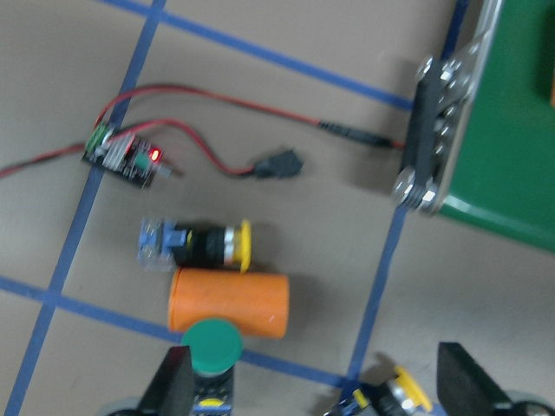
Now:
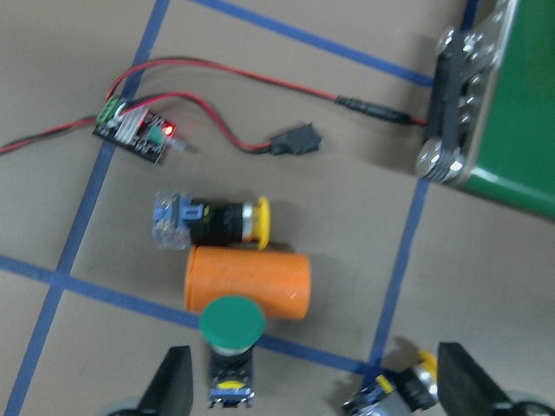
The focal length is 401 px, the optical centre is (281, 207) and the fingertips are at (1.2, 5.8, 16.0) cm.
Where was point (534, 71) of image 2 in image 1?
[506, 103]
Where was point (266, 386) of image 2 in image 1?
[248, 399]
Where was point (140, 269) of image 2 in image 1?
[127, 290]
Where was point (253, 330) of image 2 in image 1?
[232, 352]
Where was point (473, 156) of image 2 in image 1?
[444, 187]
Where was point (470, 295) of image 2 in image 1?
[447, 313]
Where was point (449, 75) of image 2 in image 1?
[427, 103]
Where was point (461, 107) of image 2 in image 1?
[437, 134]
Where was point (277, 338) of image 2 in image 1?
[258, 353]
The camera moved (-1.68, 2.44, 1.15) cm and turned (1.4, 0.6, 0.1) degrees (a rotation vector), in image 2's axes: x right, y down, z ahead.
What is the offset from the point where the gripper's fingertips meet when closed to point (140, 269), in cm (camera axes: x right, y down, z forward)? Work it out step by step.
In image 1: (127, 290)
Lens distortion: small
Corrected for the turn = (127, 290) rotated by (-1.4, -0.6, -0.1) degrees = (121, 301)
Shift in y = 301 − 269 = 32 px
Pixels from centre = 301 − 207 = 94 px
Depth = (focal length × move down − pixels from centre × move ahead) / shift = (401 × 2.44 − 94 × 1.15) / 32 = (978.44 − 108.1) / 32 = 870.34 / 32 = 27.2 cm
Right of the camera = (x − centre x) × depth / focal length = (140 − 281) × 27.2 / 401 = -9.6 cm
Down from the camera = (y − centre y) × depth / focal length = (269 − 207) × 27.2 / 401 = 4.2 cm
Offset = (right, down, depth) − fingertips = (-9.6, 4.2, 27.2) − (1.2, 5.8, 16.0) = (-10.8, -1.6, 11.2) cm
Would closing now pinch that exact spot? no
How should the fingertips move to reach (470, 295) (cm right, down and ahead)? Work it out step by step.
In image 1: (447, 313)
Lens distortion: small
Corrected for the turn = (447, 313) rotated by (-1.4, -0.6, -0.1) degrees = (443, 323)
Shift in y = 323 − 295 = 28 px
Pixels from centre = 323 − 207 = 116 px
Depth = (focal length × move down − pixels from centre × move ahead) / shift = (401 × 2.44 − 116 × 1.15) / 28 = (978.44 − 133.4) / 28 = 845.04 / 28 = 30.2 cm
Right of the camera = (x − centre x) × depth / focal length = (470 − 281) × 30.2 / 401 = 14.2 cm
Down from the camera = (y − centre y) × depth / focal length = (295 − 207) × 30.2 / 401 = 6.6 cm
Offset = (right, down, depth) − fingertips = (14.2, 6.6, 30.2) − (1.2, 5.8, 16.0) = (13.0, 0.8, 14.2) cm
Would closing now pinch that exact spot? no
